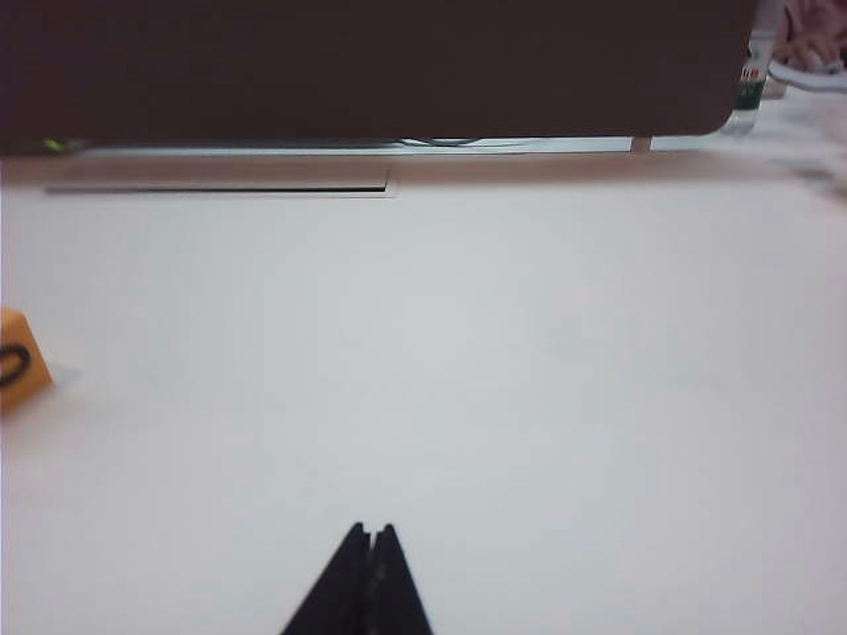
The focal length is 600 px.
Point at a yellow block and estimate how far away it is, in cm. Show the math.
Position in the image: (17, 367)
Edges: (26, 319), (26, 401)
Size in the image = 401 - 319 = 82 px
True size ≈ 5.0 cm
Distance = focal length × true size / size in the image = 600 × 5.0 / 82 = 36.6 cm
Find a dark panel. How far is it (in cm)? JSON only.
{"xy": [369, 65], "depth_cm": 68.4}
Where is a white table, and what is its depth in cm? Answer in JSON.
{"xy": [530, 372], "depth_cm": 36.9}
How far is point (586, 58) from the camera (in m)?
0.68
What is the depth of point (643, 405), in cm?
34.1
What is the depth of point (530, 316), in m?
0.42
